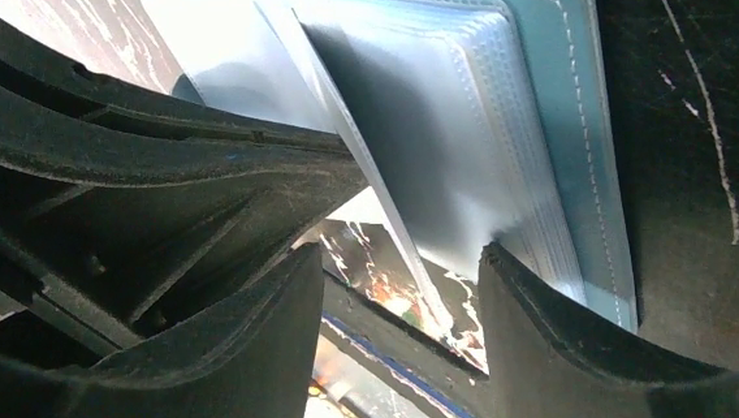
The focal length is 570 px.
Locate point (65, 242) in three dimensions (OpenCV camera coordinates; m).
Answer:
(-0.068, 0.007, 0.131)

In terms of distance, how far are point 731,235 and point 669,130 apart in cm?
2.5

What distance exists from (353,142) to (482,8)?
0.060m

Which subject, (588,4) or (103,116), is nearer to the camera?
(588,4)

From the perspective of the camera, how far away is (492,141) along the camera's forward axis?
0.367 ft

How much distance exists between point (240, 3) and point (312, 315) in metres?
0.082

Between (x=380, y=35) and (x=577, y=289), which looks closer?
(x=380, y=35)

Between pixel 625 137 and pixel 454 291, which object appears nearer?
pixel 625 137

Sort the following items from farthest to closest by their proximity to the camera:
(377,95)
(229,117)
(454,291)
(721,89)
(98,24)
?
(98,24)
(454,291)
(229,117)
(377,95)
(721,89)

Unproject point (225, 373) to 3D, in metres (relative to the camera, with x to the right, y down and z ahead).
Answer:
(-0.018, 0.020, 0.072)

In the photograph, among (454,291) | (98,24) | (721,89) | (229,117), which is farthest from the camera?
(98,24)

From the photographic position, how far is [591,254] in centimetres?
12.8

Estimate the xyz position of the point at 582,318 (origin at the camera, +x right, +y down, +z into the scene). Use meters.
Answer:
(0.035, 0.018, 0.091)

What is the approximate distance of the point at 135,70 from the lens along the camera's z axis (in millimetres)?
325

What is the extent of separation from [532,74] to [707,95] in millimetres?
30

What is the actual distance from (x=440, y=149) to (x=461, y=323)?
125 mm

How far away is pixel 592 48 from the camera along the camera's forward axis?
0.089 meters

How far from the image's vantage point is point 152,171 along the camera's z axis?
0.412 ft

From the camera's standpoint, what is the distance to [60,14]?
1.188ft

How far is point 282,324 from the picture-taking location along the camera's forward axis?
10.1 centimetres

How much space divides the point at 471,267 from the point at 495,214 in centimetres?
3.5

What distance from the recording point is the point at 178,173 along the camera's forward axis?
130 millimetres

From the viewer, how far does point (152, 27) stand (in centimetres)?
25.3
